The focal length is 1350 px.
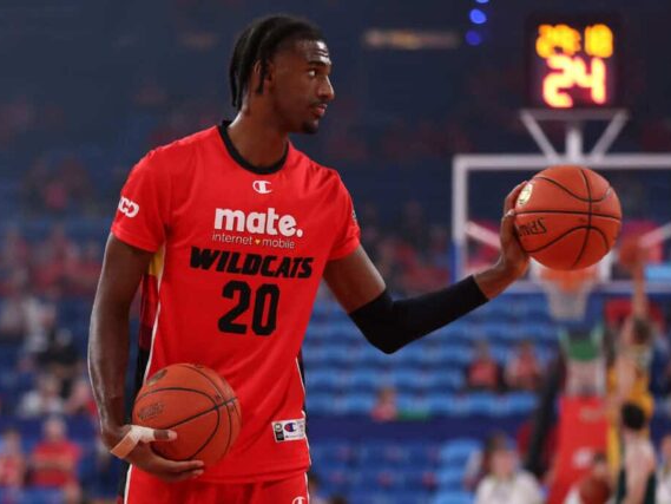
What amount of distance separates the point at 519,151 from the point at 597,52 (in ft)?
33.2

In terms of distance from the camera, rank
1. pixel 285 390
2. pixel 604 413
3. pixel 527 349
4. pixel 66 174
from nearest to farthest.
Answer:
pixel 285 390 → pixel 604 413 → pixel 527 349 → pixel 66 174

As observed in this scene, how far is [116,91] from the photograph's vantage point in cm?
2120

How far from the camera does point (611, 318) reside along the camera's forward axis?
1455 centimetres

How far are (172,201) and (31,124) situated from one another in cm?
1861

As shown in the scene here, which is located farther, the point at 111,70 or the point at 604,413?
the point at 111,70

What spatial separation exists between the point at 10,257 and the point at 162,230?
49.8 ft

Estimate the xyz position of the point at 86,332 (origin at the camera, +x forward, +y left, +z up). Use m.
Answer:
(16.44, 3.04, -0.98)

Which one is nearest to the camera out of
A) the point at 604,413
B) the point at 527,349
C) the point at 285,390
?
the point at 285,390

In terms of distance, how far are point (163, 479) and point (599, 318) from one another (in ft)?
36.8

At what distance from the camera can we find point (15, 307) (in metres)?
16.3

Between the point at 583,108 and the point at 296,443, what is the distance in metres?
6.06

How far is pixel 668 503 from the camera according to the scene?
1044 cm

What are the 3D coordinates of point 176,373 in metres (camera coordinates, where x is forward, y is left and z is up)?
(3.03, 0.36, -0.27)

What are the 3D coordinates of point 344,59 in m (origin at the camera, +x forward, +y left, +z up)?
(20.36, -0.14, 2.90)

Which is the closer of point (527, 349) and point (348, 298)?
point (348, 298)

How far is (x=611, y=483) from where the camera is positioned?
8.84 meters

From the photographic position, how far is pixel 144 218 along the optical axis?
310 centimetres

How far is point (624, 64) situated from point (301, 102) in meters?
6.17

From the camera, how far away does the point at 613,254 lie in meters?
10.3

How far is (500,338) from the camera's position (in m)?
15.7

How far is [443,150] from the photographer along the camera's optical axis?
1949 centimetres

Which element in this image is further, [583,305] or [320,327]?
[320,327]
